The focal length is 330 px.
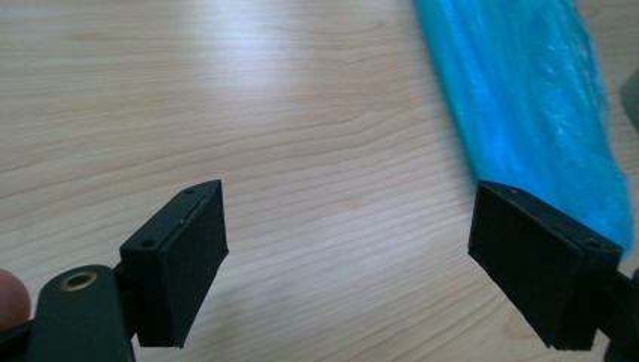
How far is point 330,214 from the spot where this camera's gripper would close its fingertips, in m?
0.045

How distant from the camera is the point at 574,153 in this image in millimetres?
212

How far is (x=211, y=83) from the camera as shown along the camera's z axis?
0.633 ft

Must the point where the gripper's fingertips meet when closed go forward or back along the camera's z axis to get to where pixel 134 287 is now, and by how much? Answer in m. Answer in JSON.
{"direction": "back", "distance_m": 0.049}

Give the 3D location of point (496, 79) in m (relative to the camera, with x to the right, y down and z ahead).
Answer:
(0.132, -0.076, 0.241)

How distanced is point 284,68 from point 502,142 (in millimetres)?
147

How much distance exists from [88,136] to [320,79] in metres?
0.133

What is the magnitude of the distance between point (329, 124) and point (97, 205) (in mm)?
122

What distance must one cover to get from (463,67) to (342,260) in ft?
0.581

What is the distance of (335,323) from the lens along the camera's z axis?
0.131 meters

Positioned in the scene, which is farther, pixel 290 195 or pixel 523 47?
pixel 523 47

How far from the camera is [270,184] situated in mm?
161

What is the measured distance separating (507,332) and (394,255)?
57 millimetres

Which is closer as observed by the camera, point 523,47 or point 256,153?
point 256,153

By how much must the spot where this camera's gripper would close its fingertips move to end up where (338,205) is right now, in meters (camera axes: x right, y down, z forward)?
(0.000, 0.005, 0.048)

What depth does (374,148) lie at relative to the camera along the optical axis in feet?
0.613

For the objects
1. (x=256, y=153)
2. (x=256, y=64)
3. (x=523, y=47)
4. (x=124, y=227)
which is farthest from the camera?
(x=523, y=47)

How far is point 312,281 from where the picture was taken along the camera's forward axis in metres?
0.138

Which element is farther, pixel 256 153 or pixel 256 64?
pixel 256 64

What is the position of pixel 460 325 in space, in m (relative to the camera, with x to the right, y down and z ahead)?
(0.061, 0.062, 0.139)

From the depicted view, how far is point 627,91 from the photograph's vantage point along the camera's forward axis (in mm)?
267

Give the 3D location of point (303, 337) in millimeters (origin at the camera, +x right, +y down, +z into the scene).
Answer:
(-6, 60, 126)

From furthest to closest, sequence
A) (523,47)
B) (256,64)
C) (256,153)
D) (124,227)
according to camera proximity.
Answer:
1. (523,47)
2. (256,64)
3. (256,153)
4. (124,227)

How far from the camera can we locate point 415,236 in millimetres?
160

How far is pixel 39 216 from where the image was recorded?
0.437ft

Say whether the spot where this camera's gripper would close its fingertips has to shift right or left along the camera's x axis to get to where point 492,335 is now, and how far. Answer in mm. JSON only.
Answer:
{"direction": "right", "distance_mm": 65}

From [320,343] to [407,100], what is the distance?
0.157 metres
